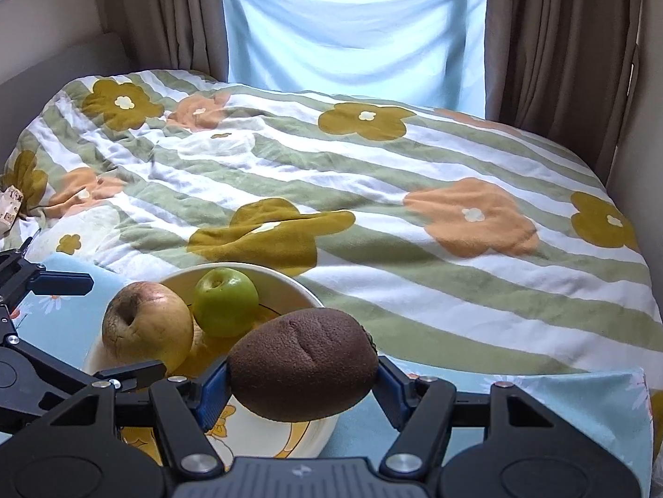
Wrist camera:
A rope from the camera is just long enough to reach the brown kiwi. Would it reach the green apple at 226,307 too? no
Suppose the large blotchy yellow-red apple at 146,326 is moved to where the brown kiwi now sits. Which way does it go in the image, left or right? right
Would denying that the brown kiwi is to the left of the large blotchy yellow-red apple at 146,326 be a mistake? no
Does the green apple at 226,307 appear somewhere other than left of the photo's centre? no
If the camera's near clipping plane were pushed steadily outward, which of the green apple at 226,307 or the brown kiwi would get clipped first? the brown kiwi
